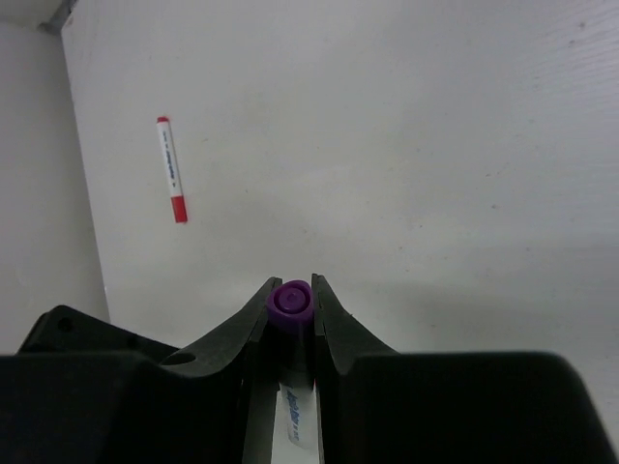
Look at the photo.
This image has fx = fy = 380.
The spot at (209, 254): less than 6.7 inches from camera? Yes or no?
no
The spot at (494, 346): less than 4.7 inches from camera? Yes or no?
no
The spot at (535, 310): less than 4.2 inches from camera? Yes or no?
no
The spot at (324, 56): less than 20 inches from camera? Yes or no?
yes
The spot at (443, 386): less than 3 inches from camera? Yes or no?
yes
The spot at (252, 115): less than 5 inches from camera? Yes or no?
no
